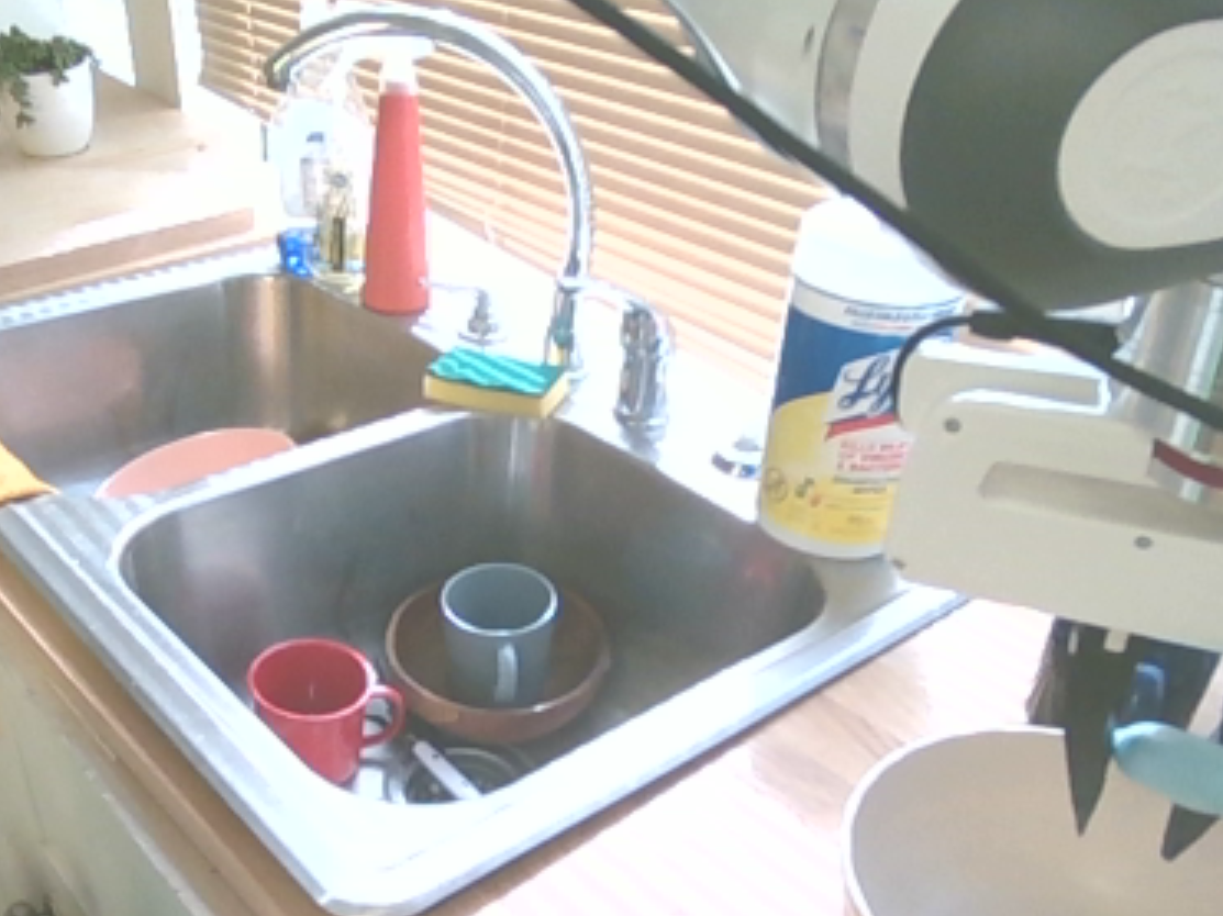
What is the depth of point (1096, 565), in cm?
39.8
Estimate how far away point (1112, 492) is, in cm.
38.5
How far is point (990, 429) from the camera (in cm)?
39.1
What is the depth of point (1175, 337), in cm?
33.7
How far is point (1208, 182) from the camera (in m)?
0.26
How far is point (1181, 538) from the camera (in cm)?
38.0
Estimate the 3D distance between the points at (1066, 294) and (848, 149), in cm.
6.0
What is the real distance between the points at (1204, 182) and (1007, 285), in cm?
4.1
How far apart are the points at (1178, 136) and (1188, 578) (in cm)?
17.1
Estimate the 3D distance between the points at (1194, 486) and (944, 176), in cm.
16.1
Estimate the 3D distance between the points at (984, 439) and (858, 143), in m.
0.13
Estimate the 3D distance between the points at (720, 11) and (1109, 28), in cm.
13.3
